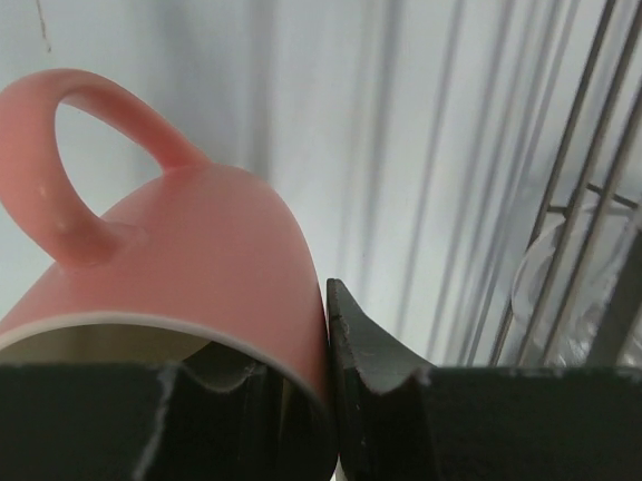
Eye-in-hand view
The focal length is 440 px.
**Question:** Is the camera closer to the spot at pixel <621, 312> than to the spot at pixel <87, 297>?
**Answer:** No.

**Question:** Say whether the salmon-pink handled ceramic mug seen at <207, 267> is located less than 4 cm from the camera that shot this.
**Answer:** No.

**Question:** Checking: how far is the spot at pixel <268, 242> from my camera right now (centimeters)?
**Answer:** Around 11.4 cm.

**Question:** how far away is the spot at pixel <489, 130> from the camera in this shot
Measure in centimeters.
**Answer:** Around 19.3 cm.

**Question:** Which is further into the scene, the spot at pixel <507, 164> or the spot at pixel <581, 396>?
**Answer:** The spot at pixel <507, 164>.

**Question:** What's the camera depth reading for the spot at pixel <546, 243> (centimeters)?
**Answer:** Around 21.3 cm.

